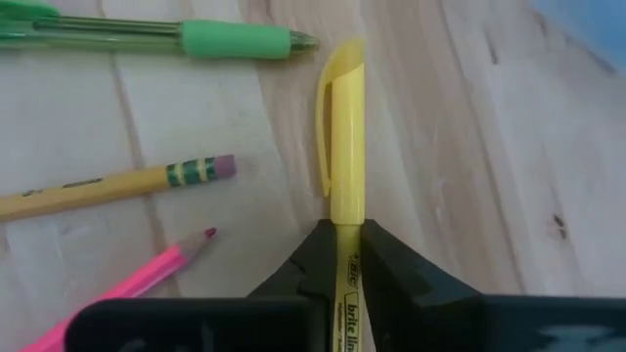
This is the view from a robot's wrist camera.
Up or down, going by the wrist camera, to point the end effector at the green pen near column 235, row 41? Format: JSON
=> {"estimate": "up"}
Up or down, going by the wrist camera, to point the end effector at the yellow highlighter near column 344, row 137? Format: JSON
=> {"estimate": "up"}
The green pen near column 235, row 41, left or right of the fingertips, and how much (mm)? Format: JSON Positive means right.
=> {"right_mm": -36}
Need depth of the green pen near column 235, row 41 from the camera. (Unit: mm) Format: JSON
=> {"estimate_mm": 101}
